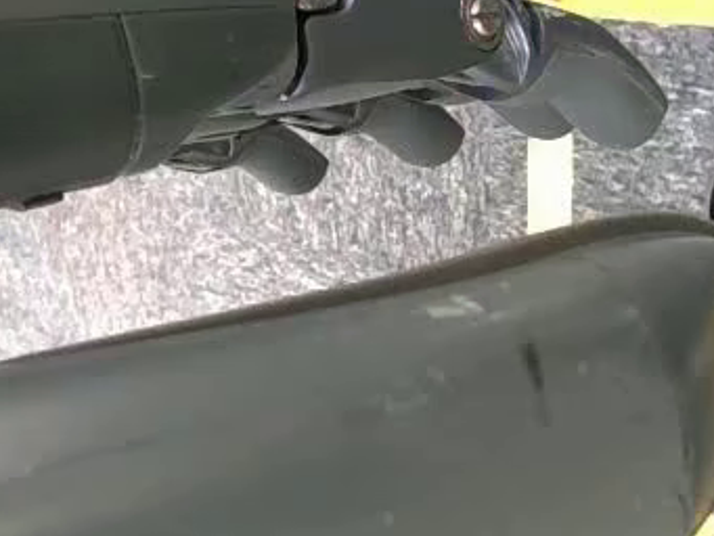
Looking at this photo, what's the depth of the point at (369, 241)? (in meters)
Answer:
0.904 m
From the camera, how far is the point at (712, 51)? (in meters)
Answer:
0.598 m
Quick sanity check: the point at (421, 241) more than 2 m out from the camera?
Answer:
no
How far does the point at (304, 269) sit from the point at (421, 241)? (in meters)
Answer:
0.186 m
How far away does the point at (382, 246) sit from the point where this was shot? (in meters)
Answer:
0.892 m
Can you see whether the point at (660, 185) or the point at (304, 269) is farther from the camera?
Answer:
the point at (304, 269)
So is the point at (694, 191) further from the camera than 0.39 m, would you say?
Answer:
yes
